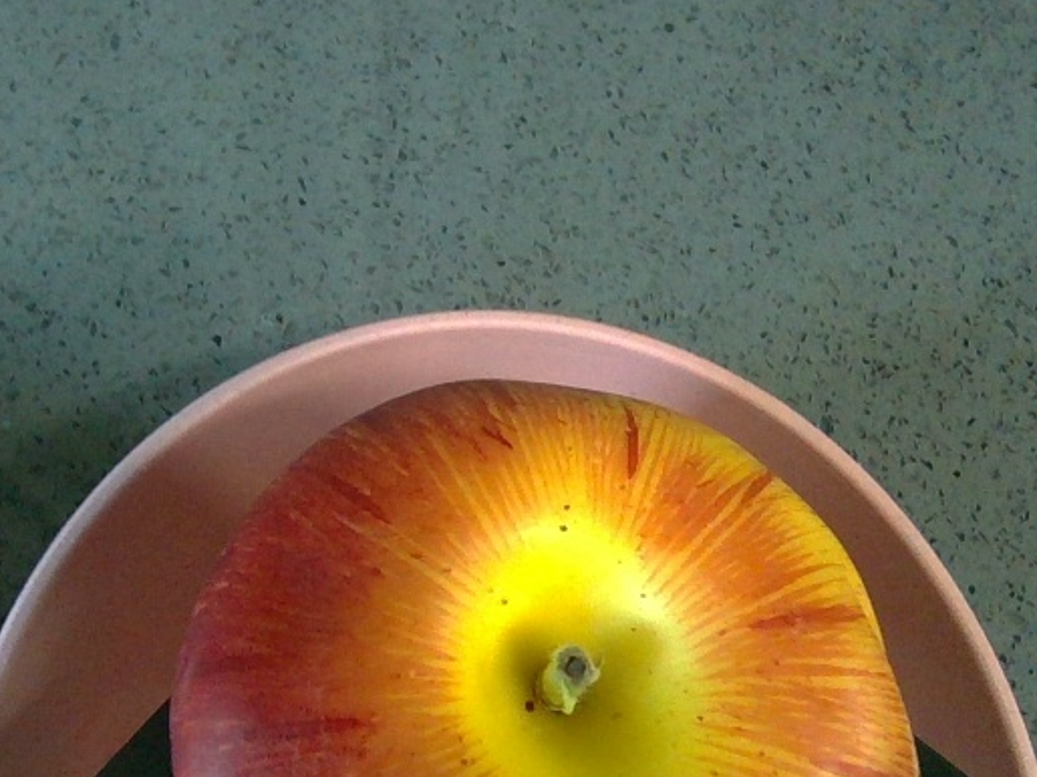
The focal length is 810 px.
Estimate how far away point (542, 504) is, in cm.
7.1
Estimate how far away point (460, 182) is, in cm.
19.3
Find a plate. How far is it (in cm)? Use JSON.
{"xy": [79, 671], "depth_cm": 10.0}
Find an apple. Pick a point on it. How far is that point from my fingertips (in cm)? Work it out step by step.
Where the fingertips would meet: at (490, 660), depth ≈ 10.2 cm
Apple: at (534, 685), depth ≈ 6.8 cm
Ahead = object depth - fingertip depth = 6.8 - 10.2 = -3.4 cm
Right of the fingertips ≈ 0.1 cm
Down from the fingertips ≈ -0.5 cm
Straight-line distance = √(ahead² + right² + down²) = √((-3.4)² + 0.1² + (-0.5)²) = 3.4 cm
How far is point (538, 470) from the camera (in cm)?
7.2
